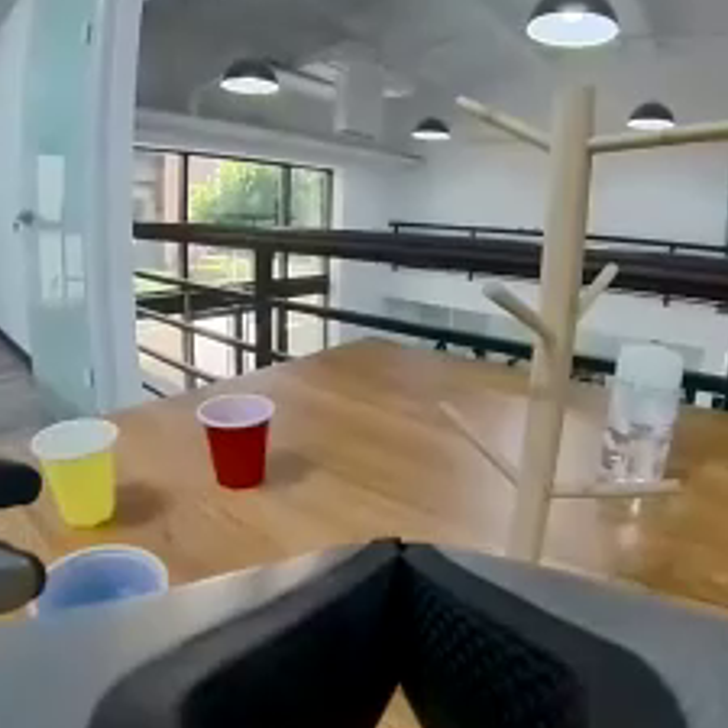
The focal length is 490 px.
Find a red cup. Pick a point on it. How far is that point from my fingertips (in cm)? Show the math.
Where the fingertips would meet: at (374, 534), depth ≈ 10.7 cm
Red cup: at (241, 419), depth ≈ 46.3 cm
Forward = object depth - fingertip depth = 46.3 - 10.7 = 35.6 cm
Right of the fingertips ≈ -15.5 cm
Down from the fingertips ≈ 6.0 cm
Distance = sqrt(forward^2 + right^2 + down^2) = sqrt(35.6^2 + (-15.5)^2 + 6.0^2) = 39.3 cm
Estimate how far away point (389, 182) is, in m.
6.993
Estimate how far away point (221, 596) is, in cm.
7.7
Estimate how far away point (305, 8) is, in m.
4.450
